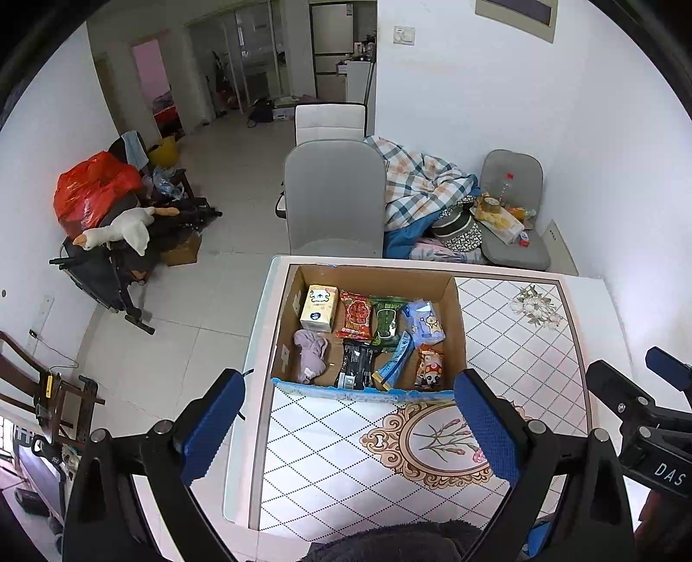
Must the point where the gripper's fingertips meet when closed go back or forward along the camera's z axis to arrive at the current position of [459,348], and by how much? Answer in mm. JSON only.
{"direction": "forward", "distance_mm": 314}

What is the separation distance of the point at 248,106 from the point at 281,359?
431.2 centimetres

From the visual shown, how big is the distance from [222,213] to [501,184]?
1.95m

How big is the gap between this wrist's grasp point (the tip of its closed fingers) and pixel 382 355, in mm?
417

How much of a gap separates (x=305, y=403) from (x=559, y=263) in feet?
4.09

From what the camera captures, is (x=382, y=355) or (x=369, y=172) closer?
(x=382, y=355)

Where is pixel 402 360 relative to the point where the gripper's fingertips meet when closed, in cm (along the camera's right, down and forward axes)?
(9.7, 8.2, 32.3)

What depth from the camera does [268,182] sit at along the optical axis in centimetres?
209.3

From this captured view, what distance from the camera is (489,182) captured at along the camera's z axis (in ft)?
3.61

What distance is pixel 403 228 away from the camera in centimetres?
107.3

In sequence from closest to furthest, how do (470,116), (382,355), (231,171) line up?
(382,355)
(470,116)
(231,171)

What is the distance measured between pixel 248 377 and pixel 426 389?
36.3cm

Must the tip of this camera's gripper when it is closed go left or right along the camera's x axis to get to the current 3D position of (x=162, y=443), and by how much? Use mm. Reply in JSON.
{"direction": "left", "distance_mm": 56}

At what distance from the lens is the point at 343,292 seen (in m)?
0.59

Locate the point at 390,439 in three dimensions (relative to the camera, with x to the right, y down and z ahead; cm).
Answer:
(8.1, 27.3, 44.6)

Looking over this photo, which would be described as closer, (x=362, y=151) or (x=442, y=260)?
(x=362, y=151)

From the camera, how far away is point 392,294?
1.917 feet

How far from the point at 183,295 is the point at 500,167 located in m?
1.97

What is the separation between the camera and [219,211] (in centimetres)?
189.7

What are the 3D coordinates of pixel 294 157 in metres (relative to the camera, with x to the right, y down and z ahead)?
(-0.186, -0.482, 0.833)

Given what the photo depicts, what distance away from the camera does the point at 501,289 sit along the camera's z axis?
2.031ft

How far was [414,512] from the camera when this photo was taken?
0.36m

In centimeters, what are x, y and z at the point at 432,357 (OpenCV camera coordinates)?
(16.3, 12.1, 48.2)

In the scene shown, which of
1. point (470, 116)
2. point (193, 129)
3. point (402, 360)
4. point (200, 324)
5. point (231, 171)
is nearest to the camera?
point (402, 360)

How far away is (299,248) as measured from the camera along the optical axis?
1.08m

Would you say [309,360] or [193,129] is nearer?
[309,360]

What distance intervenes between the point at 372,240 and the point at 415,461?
2.701ft
